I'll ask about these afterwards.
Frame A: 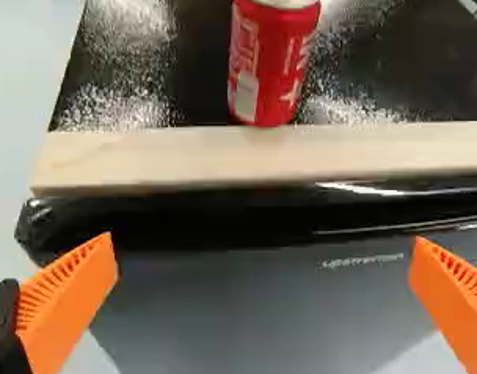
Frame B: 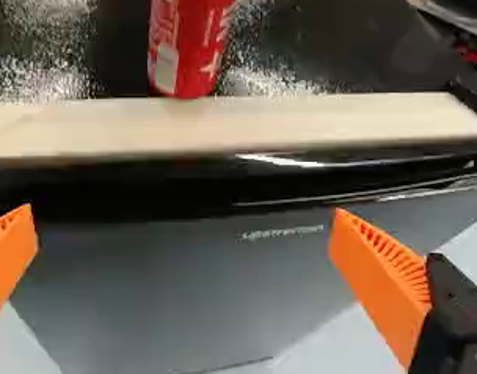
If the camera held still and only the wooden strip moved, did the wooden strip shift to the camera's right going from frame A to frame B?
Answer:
no
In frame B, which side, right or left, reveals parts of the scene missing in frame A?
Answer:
right
